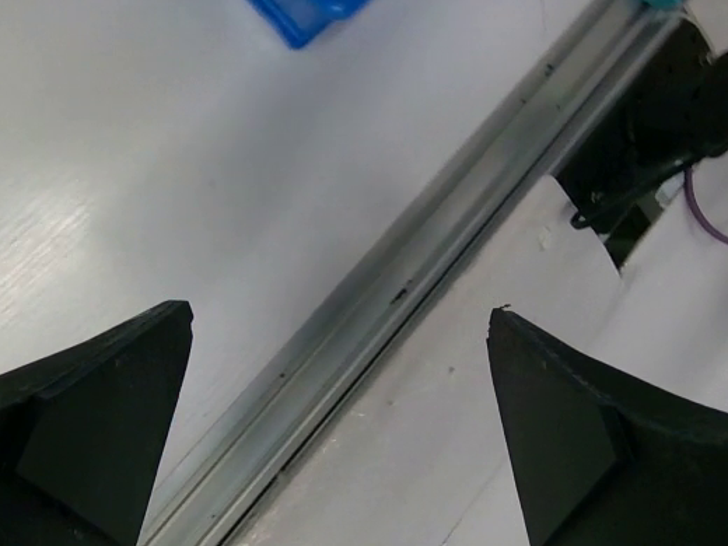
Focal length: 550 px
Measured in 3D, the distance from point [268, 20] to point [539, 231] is 26 centimeters.
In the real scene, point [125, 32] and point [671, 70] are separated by 44 centimeters, point to point.
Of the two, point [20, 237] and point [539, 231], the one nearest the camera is point [20, 237].
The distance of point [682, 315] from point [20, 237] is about 56 centimeters.
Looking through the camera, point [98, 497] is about 10 centimeters away.
